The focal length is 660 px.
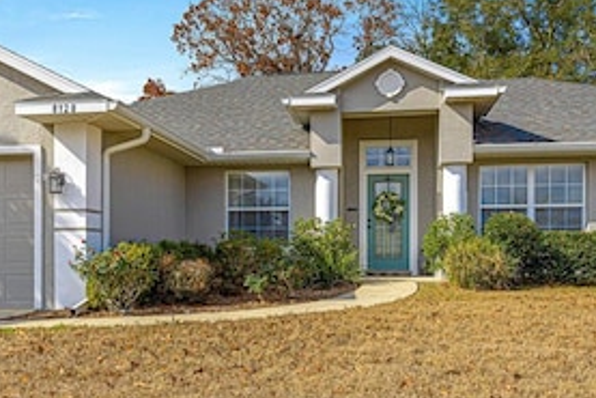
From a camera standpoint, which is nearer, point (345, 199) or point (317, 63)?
point (345, 199)

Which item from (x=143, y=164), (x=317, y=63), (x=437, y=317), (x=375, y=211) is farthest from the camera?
(x=317, y=63)

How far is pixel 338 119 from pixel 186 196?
3858 mm

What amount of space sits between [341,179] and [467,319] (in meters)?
6.32

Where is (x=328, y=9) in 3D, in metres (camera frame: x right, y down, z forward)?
(1.17, -7.67, 27.58)

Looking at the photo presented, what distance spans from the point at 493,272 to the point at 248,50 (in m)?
19.3

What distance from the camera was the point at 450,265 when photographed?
1107 cm

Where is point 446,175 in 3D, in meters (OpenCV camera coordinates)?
(2.86, -0.43, 12.97)

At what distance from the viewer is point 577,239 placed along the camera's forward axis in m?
11.3

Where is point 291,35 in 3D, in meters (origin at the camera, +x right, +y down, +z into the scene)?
(-0.32, -6.67, 27.63)

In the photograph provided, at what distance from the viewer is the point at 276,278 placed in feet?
33.4

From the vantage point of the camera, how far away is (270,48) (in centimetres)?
2771

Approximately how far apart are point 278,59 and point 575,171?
16.1 metres

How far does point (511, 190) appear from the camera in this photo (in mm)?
13864

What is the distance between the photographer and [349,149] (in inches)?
568

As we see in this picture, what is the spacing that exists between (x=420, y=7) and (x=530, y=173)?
1588 centimetres

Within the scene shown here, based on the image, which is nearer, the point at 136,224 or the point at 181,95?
the point at 136,224

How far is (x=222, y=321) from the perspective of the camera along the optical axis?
25.6 feet

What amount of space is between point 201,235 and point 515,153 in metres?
6.78

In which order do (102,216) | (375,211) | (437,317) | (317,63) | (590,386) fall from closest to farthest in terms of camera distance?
(590,386) → (437,317) → (102,216) → (375,211) → (317,63)

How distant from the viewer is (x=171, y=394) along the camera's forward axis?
15.4ft

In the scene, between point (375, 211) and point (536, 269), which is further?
point (375, 211)

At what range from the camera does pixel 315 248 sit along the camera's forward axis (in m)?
11.1
